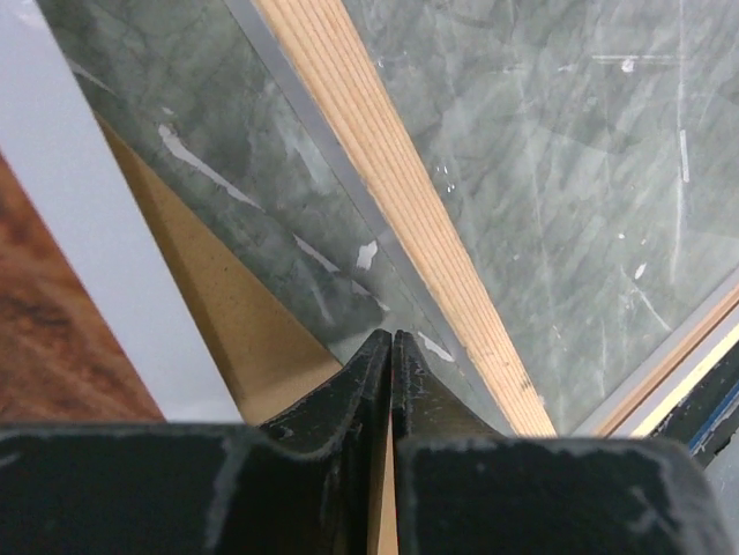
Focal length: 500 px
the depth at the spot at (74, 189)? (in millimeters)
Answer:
101 mm
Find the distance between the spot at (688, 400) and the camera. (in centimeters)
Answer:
30.5 cm
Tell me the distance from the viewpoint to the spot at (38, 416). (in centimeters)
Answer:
12.0 cm
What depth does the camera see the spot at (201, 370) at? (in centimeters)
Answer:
13.0 cm
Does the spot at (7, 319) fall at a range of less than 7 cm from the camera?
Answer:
No
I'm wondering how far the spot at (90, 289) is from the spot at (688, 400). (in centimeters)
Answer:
33.9 cm
